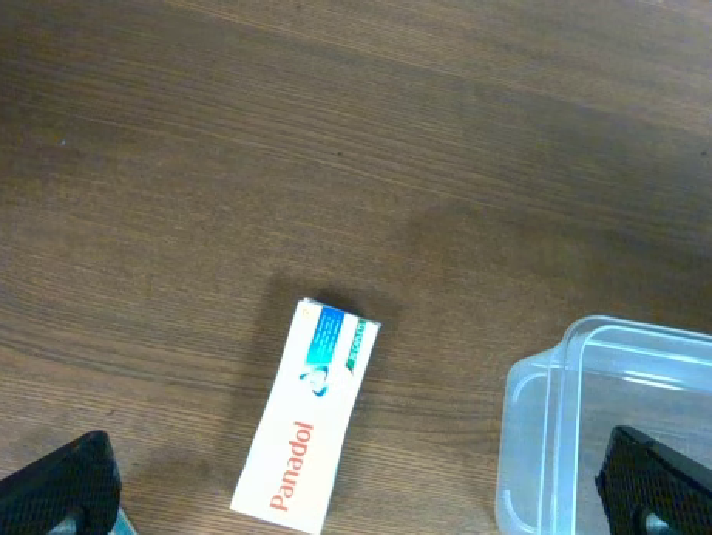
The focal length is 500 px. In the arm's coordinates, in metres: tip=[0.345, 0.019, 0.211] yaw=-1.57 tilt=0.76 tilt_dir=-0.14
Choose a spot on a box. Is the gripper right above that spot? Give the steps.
Box: pixel (306, 416)
Where the gripper would land: (317, 439)
Gap right in the image ~ -0.006 m
Gap up in the image ~ 0.012 m
Image right, in the arm's axes = (cos(yaw), sin(yaw)) = (cos(-1.57), sin(-1.57)) = (0.001, -1.000)
Image up, in the arm's axes = (-sin(yaw), cos(yaw)) = (1.000, 0.001)
Move = gap right * image right + gap up * image up = -0.006 * (0.001, -1.000) + 0.012 * (1.000, 0.001) = (0.012, 0.006) m
Goal = tip + move = (0.345, 0.019) + (0.012, 0.006) = (0.357, 0.025) m
Distance to move = sqrt(0.012**2 + 0.006**2) = 0.013 m
Lined up (within 0.02 m)? 0.013 < 0.02, so yes
